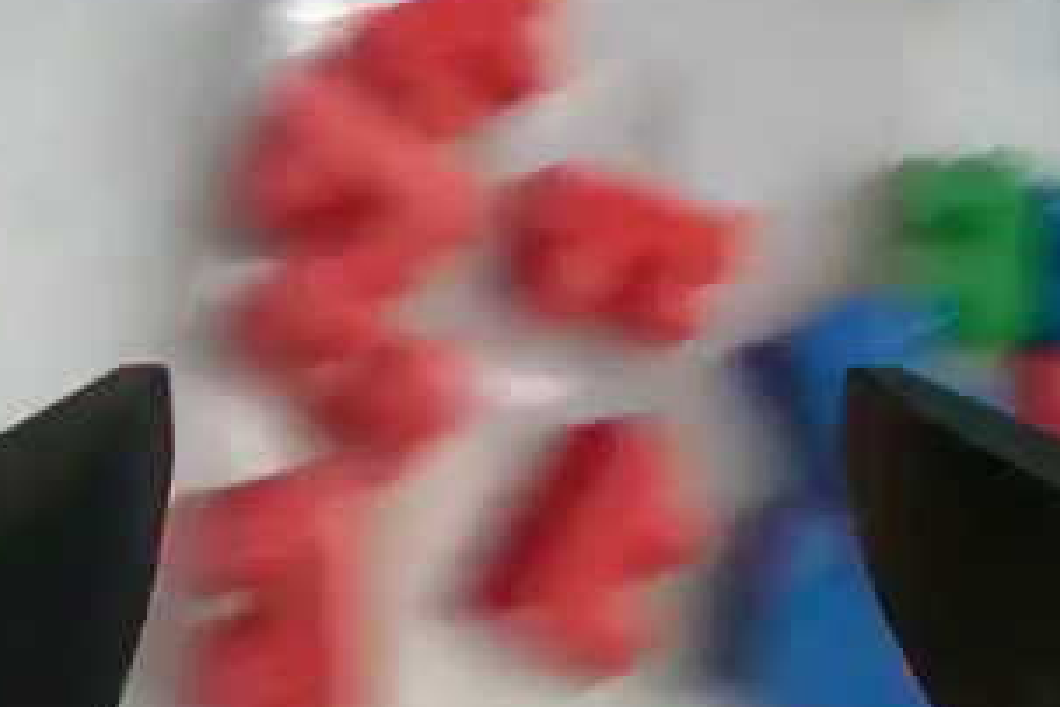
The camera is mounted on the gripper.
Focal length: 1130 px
(1) Do you know how wide the green block at (970,211) is?
A. 2 centimetres B. 1 centimetre C. 5 centimetres D. 3 centimetres
Solution: C
(2) How far away from the viewer does the green block at (970,211) sit?
A. 19 centimetres B. 5 centimetres C. 10 centimetres D. 38 centimetres
Solution: D
(3) will need to grip the red block at (603,526), how wide is it
A. 3 centimetres B. 4 centimetres
Solution: B
(4) The length of the red block at (603,526) is what?
A. 7 centimetres B. 15 centimetres
Solution: A
(5) Along the viewing direction, how far away is the red block at (603,526)?
A. 10 centimetres B. 17 centimetres C. 30 centimetres D. 6 centimetres
Solution: C
